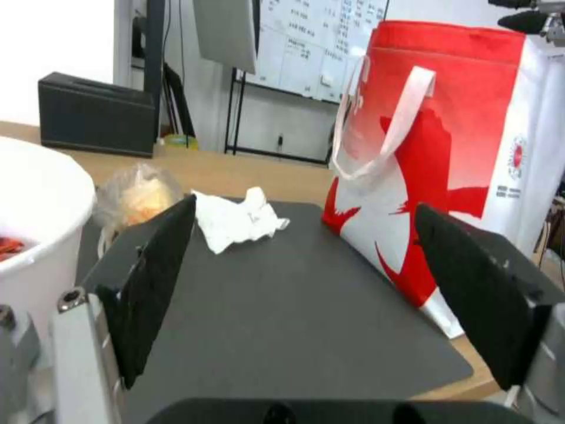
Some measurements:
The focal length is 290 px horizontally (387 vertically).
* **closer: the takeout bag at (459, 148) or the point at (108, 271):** The point at (108, 271)
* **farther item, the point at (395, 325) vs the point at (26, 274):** The point at (395, 325)
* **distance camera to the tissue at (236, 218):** 46.4 centimeters
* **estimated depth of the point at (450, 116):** 33.2 centimeters
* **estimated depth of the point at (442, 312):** 37.3 centimeters
